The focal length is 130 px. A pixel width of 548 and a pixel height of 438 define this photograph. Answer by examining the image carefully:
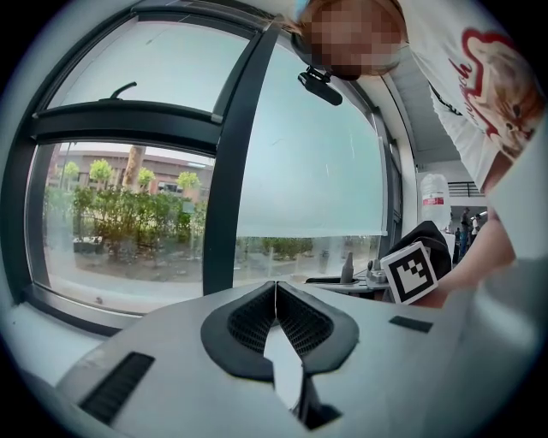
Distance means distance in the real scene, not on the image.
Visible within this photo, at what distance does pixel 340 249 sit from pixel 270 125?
82.4 cm

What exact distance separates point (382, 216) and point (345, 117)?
111.8cm

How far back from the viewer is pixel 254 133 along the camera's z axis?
450 mm

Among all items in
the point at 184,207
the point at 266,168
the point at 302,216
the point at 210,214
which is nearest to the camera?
the point at 210,214

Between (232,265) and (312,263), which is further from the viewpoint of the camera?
(312,263)

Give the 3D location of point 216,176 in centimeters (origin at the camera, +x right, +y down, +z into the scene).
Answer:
(-14.2, -10.2, 29.4)

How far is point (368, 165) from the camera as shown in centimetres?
100.5

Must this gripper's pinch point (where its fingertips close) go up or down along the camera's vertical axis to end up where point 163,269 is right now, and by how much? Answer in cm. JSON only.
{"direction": "down", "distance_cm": 11.0}

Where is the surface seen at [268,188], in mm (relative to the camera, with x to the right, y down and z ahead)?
(-22, -114, 491)

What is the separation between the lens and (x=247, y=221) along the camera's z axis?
1.487ft

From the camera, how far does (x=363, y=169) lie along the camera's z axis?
3.073ft

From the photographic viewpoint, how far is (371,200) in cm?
102.9

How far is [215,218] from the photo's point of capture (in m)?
0.295

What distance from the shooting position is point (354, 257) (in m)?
0.928

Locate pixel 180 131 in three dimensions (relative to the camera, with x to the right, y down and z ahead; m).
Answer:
(-0.264, -0.245, 0.275)

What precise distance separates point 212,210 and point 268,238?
0.893 ft

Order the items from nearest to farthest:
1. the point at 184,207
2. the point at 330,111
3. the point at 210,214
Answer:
the point at 210,214 → the point at 184,207 → the point at 330,111

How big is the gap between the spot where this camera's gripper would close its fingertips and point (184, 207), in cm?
37.1

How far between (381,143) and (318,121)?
134.2 centimetres

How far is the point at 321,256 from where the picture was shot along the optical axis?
27.35 inches

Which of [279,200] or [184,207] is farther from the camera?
[279,200]

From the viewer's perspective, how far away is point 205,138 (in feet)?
0.999

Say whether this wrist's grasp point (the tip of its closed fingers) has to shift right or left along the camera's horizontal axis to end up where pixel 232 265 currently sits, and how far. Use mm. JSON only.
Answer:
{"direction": "left", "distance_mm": 117}

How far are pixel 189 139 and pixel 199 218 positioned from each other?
23.5 cm

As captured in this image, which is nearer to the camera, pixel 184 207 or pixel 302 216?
pixel 184 207

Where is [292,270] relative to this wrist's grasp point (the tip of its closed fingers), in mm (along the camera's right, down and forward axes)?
(79, 197, 474)

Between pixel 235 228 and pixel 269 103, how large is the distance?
1.893 ft
